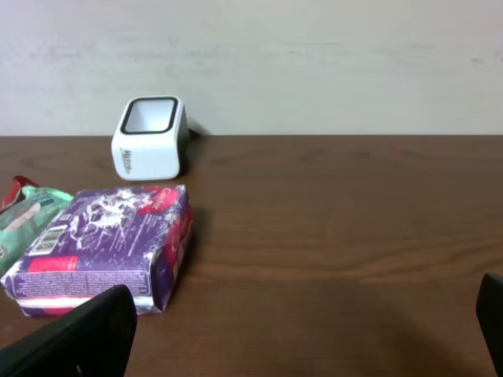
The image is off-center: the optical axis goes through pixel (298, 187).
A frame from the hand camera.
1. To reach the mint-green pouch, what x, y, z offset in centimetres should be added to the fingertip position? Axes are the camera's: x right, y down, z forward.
(-28.1, 1.5, 22.3)
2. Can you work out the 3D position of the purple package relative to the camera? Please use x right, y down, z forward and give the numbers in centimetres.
(-15.5, 4.6, 28.1)
